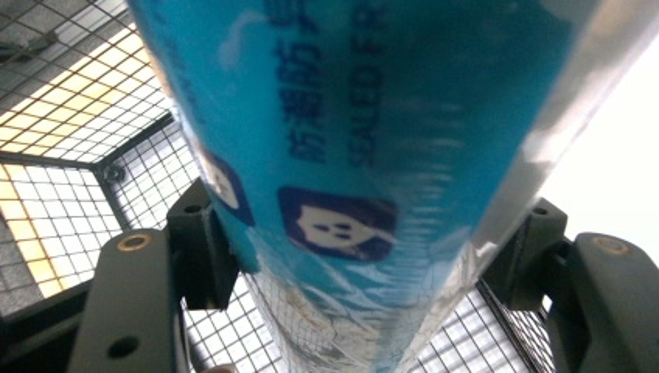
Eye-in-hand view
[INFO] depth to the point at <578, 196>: 22 cm
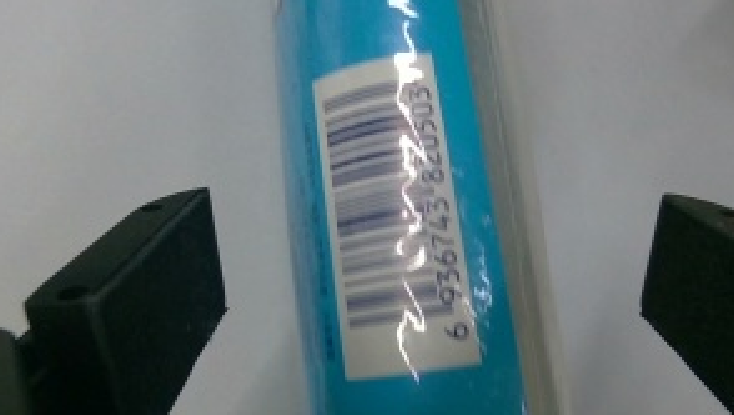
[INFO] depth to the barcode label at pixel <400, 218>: 10 cm
